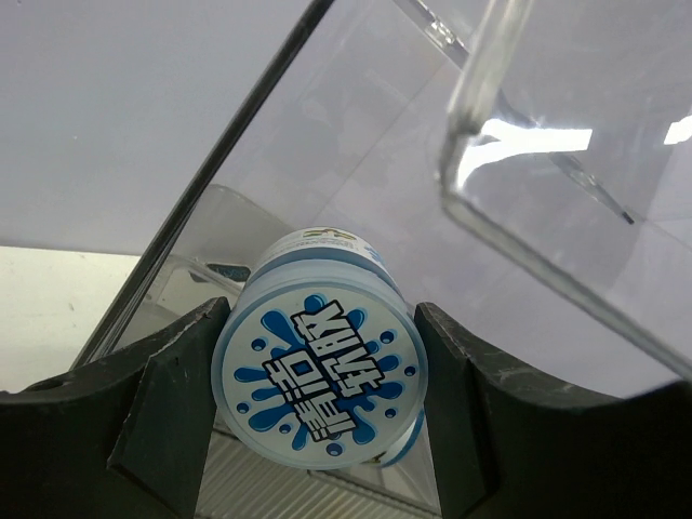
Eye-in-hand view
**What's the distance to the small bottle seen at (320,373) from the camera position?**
4.8 inches.

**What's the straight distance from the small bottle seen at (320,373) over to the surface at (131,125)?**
12.2 inches.

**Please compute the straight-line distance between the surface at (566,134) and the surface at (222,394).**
18.4 inches.

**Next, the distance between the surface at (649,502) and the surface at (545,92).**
20.2 inches.

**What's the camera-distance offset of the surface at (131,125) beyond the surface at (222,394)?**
8.6 inches.

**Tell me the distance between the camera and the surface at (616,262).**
16.8 inches.

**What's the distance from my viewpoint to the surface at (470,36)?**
19.9 inches.

